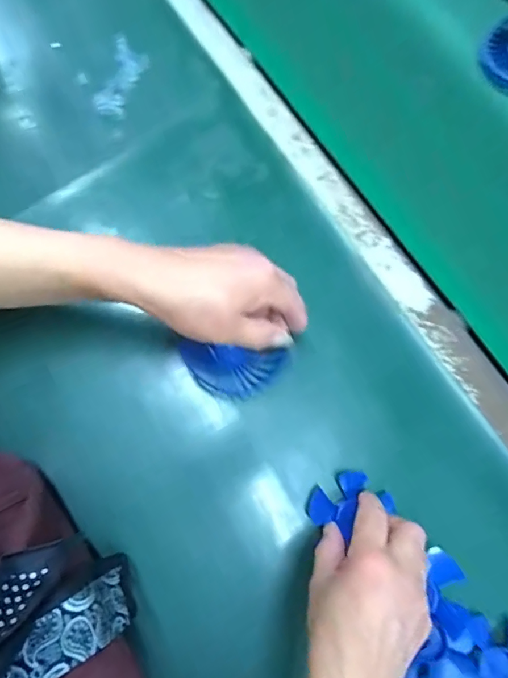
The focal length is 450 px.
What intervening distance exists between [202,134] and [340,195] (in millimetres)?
149

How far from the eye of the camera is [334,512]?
14.83 inches

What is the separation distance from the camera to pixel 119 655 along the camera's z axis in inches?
10.53

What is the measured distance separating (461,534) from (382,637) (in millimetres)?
167

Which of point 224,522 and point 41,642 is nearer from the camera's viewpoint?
point 41,642

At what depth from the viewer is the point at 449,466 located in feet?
1.353

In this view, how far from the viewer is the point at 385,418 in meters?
0.424

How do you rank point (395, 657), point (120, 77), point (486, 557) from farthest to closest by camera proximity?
1. point (120, 77)
2. point (486, 557)
3. point (395, 657)

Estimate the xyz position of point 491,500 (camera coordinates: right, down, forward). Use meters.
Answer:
(0.205, 0.141, 0.402)

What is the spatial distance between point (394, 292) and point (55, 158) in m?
0.471

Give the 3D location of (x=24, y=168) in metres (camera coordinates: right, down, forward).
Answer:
(-0.304, -0.225, 0.591)

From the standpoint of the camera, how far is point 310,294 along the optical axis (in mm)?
435

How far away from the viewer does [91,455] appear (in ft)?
1.303

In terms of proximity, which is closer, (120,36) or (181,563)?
(181,563)

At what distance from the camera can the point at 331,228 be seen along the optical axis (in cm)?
43.9

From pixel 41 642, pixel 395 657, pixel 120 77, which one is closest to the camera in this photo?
pixel 41 642

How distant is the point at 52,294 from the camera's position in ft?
1.016

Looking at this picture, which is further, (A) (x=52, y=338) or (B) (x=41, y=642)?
(A) (x=52, y=338)

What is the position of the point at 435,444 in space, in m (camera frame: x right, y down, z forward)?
(0.162, 0.095, 0.415)

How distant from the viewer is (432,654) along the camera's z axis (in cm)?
34.8

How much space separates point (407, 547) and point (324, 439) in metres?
0.132

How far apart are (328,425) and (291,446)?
1.63 inches

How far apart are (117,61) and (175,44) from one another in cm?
6.1
